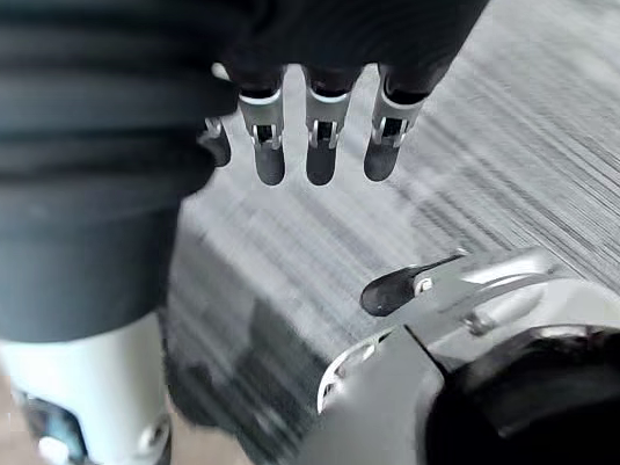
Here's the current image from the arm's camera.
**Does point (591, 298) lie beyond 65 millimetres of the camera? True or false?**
True

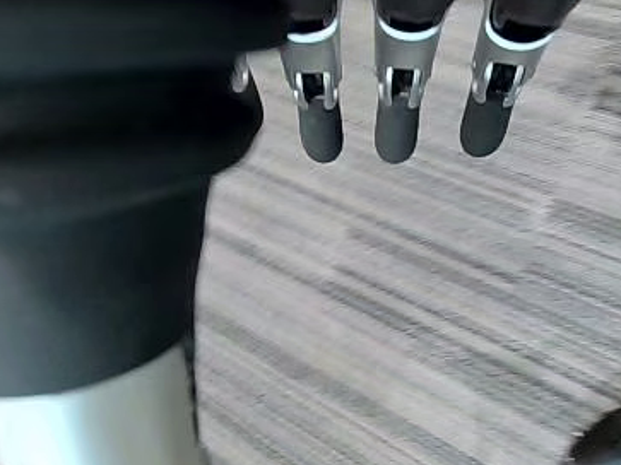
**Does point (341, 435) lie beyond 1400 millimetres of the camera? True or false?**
False

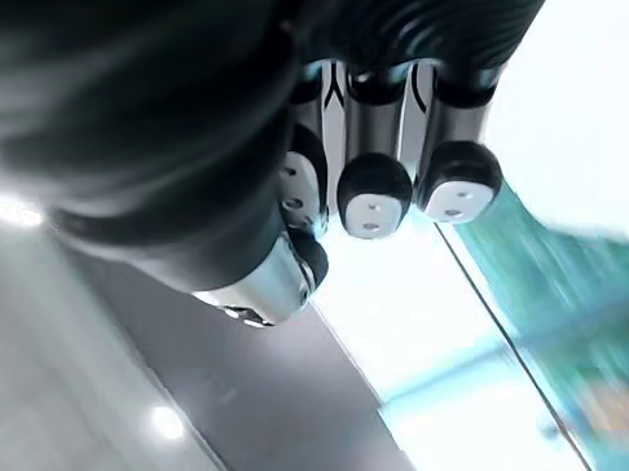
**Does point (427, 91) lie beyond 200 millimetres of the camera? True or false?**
False

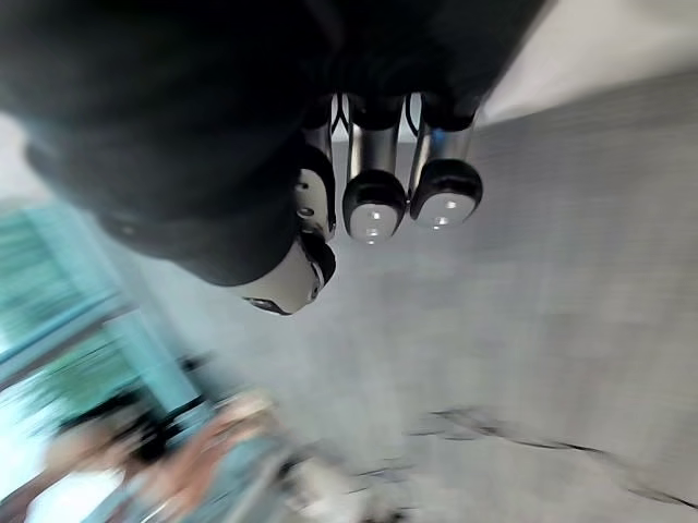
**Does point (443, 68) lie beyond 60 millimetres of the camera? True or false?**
True

